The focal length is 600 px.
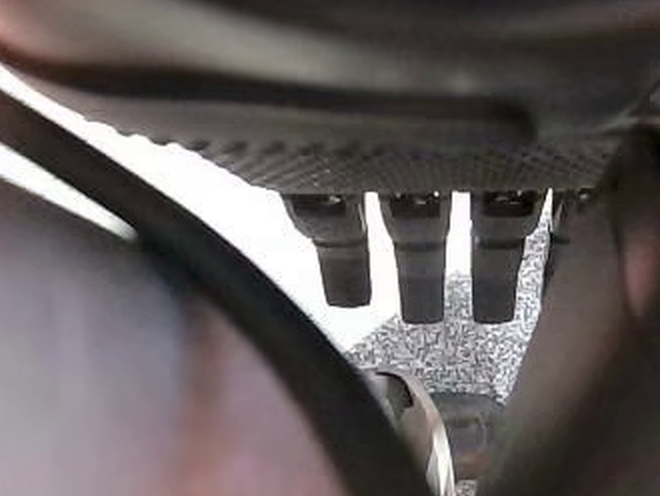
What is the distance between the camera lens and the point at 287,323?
80mm

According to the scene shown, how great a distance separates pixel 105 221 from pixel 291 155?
0.02 metres

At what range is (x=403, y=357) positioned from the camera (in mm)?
504

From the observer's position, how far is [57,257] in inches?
3.14

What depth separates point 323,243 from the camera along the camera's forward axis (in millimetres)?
139

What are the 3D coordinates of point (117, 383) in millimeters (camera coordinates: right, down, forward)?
(-24, 16, 74)

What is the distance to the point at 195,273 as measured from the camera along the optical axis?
0.08 m

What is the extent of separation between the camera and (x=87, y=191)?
3.44 inches

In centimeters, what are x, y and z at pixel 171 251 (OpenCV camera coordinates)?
(-1.9, 0.1, 8.1)

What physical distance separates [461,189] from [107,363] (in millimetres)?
49

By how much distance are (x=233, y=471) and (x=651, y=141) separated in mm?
62

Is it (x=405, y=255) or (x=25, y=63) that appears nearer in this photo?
(x=25, y=63)

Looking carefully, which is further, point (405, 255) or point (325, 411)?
point (405, 255)

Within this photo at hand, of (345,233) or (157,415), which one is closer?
(157,415)

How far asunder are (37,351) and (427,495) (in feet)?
0.16

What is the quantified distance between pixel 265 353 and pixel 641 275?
4.5 cm

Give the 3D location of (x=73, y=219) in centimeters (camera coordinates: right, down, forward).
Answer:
(-3.1, -0.3, 8.5)

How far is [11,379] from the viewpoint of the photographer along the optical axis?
0.233ft

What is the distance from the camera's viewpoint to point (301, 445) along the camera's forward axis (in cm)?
7.6

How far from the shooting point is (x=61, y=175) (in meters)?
0.09
